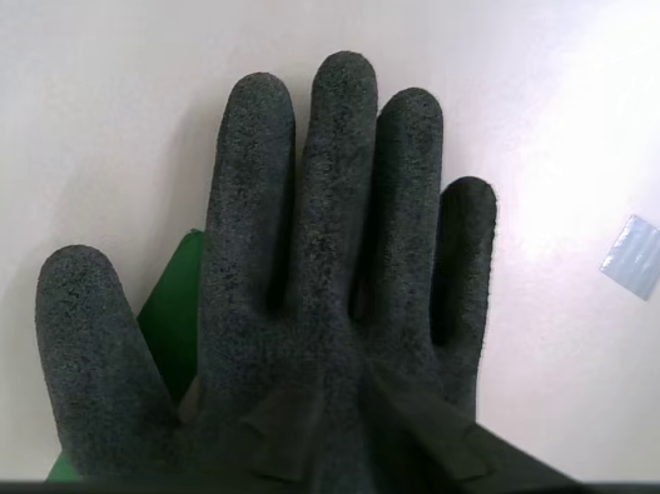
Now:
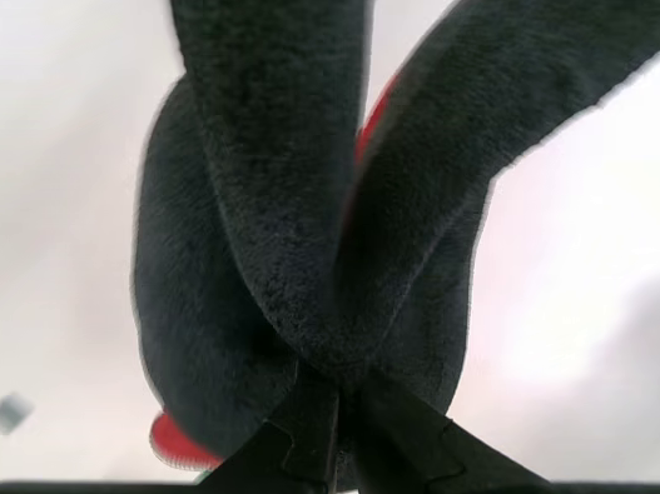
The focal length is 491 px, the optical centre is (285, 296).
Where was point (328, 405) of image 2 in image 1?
on the gripper
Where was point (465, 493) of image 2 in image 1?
on the gripper
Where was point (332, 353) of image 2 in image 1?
moved
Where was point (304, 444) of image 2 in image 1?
on the gripper
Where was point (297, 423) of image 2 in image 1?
on the gripper
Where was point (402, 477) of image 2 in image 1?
on the gripper
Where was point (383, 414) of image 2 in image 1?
on the gripper
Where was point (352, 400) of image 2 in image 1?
on the gripper
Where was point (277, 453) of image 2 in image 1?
on the gripper
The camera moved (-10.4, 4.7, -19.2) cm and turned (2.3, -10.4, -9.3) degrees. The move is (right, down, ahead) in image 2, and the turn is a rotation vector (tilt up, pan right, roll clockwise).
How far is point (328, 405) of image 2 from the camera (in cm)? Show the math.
Same point in image 1: it moves with the camera, so can't triangulate
Depth by eye ≈ 7.8 cm
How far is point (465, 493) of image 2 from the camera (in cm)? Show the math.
Same point in image 1: it moves with the camera, so can't triangulate
Depth by eye ≈ 5.3 cm
